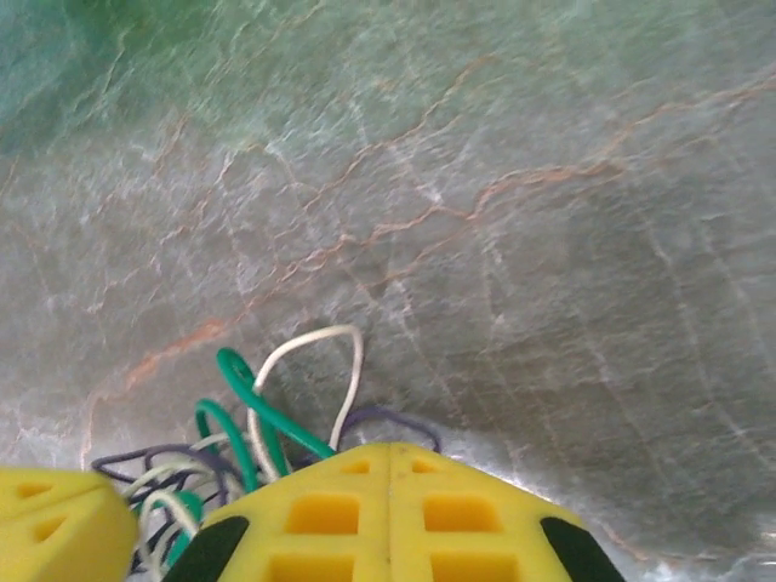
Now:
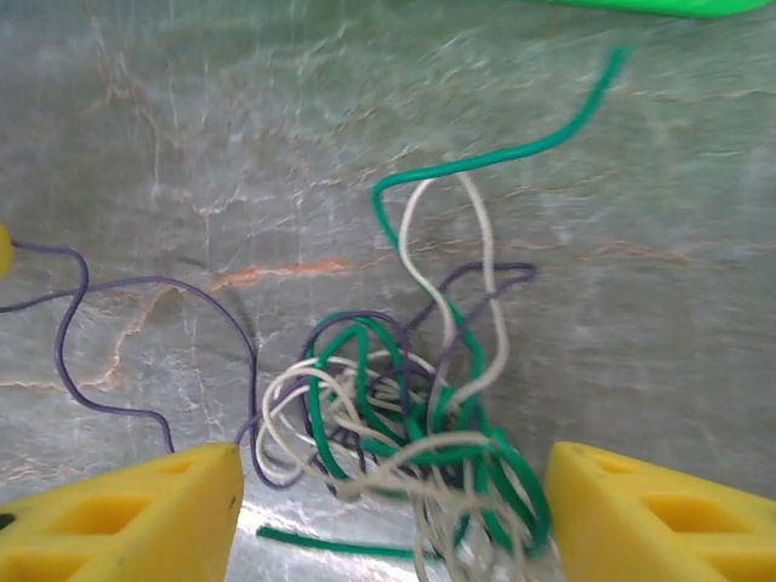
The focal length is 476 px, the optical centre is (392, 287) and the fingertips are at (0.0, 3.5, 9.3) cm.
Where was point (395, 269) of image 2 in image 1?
[268, 312]
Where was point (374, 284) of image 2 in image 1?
[254, 337]
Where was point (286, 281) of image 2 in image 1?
[179, 361]
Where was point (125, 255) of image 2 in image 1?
[54, 376]
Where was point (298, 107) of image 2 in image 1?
[119, 158]
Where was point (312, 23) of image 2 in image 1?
[93, 53]
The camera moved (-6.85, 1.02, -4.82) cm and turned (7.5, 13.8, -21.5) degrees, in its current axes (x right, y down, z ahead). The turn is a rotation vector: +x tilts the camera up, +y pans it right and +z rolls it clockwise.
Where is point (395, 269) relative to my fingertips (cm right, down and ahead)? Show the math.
Match in image 1: (268, 312)
Lens distortion: small
With the camera's turn undone = (268, 312) rotated by (-7.5, -13.8, 21.5) degrees = (122, 304)
Shift in x = 122 - 395 = -273 px
Pixels from centre = 122 - 392 = -270 px
Depth = (focal length * move right - pixels from centre * move ahead) / shift = (476 * (-6.85) - (-270) * (-4.82)) / (-273) = (-3260.6 - 1301.4) / (-273) = -4562 / (-273) = 16.7 cm
Right of the camera = (x - centre x) * depth / focal length = (395 - 392) * 16.7 / 476 = 0.1 cm
Down from the camera = (y - centre y) * depth / focal length = (269 - 287) * 16.7 / 476 = -0.6 cm
From the fingertips = (right, down, depth) - fingertips = (0.1, -0.6, 16.7) - (0.0, 3.5, 9.3) = (0.1, -4.1, 7.4) cm
Between the fingers? no
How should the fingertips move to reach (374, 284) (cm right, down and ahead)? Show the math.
Match in image 1: (254, 337)
Lens distortion: small
With the camera's turn undone = (254, 337) rotated by (-7.5, -13.8, 21.5) degrees = (94, 324)
Shift in x = 94 - 374 = -280 px
Pixels from centre = 94 - 392 = -298 px
Depth = (focal length * move right - pixels from centre * move ahead) / shift = (476 * (-6.85) - (-298) * (-4.82)) / (-280) = (-3260.6 - 1436.36) / (-280) = -4696.96 / (-280) = 16.8 cm
Right of the camera = (x - centre x) * depth / focal length = (374 - 392) * 16.8 / 476 = -0.6 cm
Down from the camera = (y - centre y) * depth / focal length = (284 - 287) * 16.8 / 476 = -0.1 cm
From the fingertips = (right, down, depth) - fingertips = (-0.6, -0.1, 16.8) - (0.0, 3.5, 9.3) = (-0.6, -3.6, 7.5) cm
Between the fingers? no
